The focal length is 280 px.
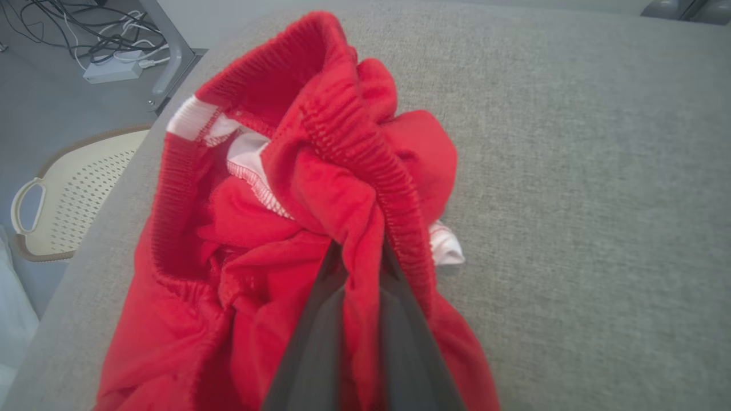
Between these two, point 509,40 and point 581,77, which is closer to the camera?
point 581,77

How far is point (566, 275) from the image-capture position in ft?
0.363

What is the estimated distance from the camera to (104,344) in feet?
0.452

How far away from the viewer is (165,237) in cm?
13.2

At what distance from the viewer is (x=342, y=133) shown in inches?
3.35

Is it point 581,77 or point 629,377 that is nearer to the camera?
point 629,377

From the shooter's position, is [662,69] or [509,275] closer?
[509,275]

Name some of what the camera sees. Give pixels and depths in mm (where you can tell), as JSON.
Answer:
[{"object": "garment", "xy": [274, 217]}, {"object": "ribbed elastic band", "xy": [366, 153]}, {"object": "pale perforated basket", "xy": [68, 189], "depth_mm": 547}]

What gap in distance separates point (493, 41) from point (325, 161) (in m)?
0.161

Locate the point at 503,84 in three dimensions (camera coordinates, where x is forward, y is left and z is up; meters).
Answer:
(0.158, -0.079, 0.077)

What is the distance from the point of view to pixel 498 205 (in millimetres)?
127

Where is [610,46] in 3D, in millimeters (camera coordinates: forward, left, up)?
(163, -150, 106)

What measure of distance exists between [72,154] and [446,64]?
0.744m

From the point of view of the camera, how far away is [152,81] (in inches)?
31.79

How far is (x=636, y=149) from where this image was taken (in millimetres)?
129

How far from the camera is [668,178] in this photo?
121 mm

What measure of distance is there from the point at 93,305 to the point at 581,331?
238 millimetres

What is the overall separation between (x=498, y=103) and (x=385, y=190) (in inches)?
4.20
